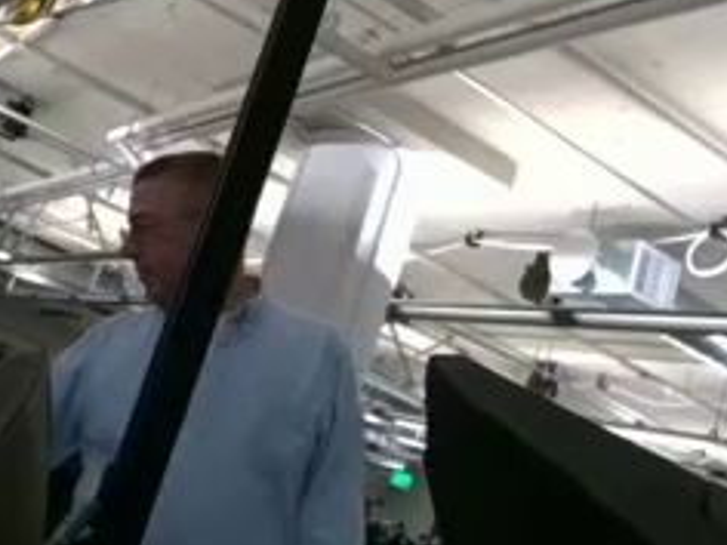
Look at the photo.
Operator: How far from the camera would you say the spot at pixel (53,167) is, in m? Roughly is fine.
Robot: About 4.49 meters.
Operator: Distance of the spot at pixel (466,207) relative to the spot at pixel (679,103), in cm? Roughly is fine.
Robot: About 126 centimeters.
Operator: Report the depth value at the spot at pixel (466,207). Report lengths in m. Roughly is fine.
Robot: About 4.51 meters.
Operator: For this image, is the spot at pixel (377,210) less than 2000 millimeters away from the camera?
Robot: No.
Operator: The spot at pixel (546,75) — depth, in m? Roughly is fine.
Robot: About 3.43 meters.
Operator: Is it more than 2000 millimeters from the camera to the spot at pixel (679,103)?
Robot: Yes.
